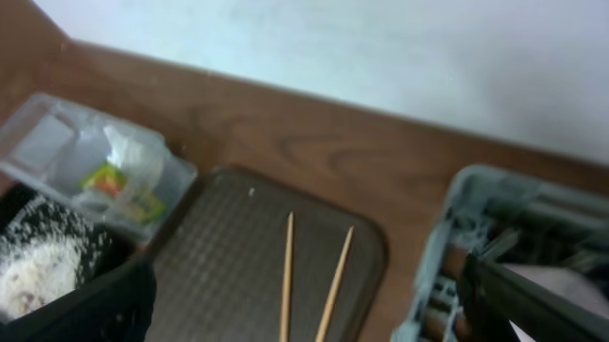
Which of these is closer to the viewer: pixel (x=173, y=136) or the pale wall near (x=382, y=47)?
Looks like the pale wall near (x=382, y=47).
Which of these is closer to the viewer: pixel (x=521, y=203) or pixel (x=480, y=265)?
Looks like pixel (x=480, y=265).
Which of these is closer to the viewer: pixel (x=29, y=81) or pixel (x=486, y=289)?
Looks like pixel (x=486, y=289).
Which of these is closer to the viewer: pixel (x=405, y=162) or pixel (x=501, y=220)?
Looks like pixel (x=501, y=220).
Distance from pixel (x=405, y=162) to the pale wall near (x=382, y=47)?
approx 0.157 m
